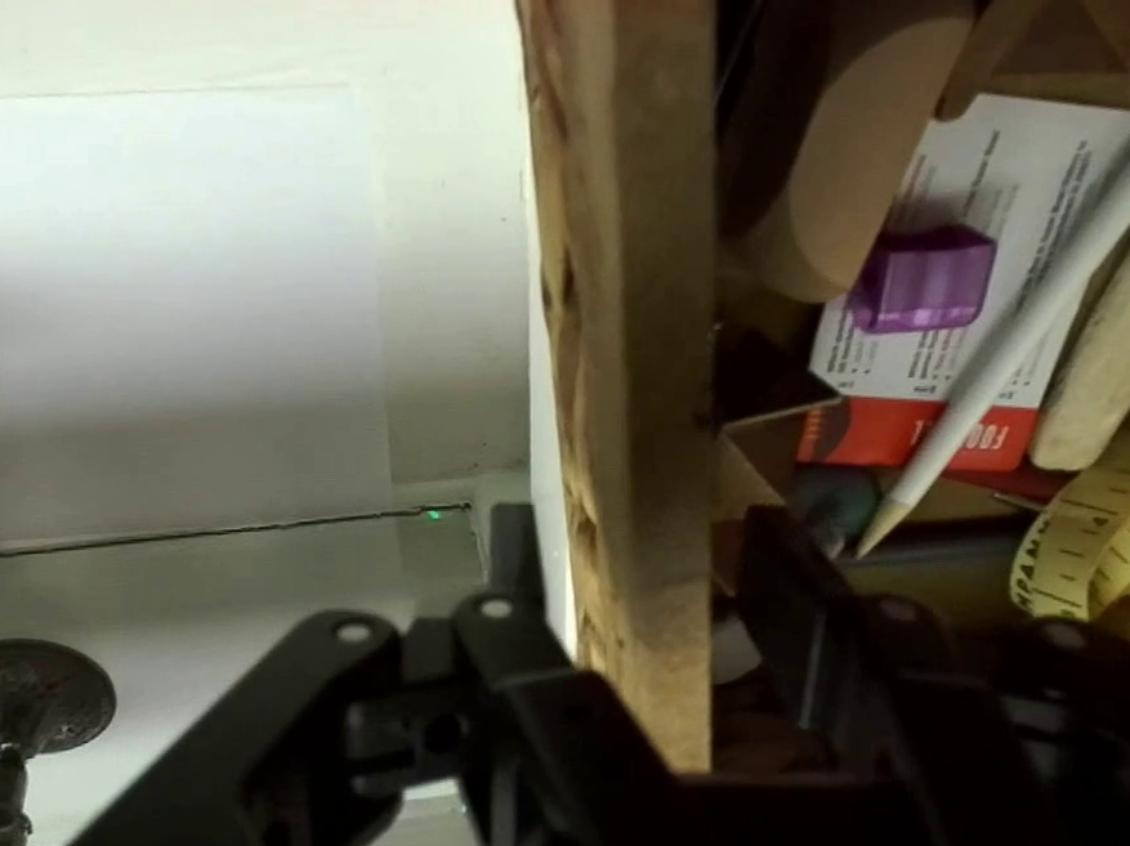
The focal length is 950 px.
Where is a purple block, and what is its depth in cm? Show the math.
Location: (929, 280)
Opposite edges: (918, 231), (926, 331)
Span in the image = sqrt((926 - 918)^2 + (331 - 231)^2) = 100 px
Actual span ≈ 2.1 cm
Distance from the camera = focal length * actual span / span in the image = 950 * 2.1 / 100 = 19.9 cm
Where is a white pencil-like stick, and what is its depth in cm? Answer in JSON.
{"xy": [1077, 272], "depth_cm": 20.9}
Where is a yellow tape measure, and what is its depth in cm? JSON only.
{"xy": [1116, 542], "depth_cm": 23.1}
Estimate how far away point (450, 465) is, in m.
0.51
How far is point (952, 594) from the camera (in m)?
0.26
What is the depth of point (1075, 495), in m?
0.24
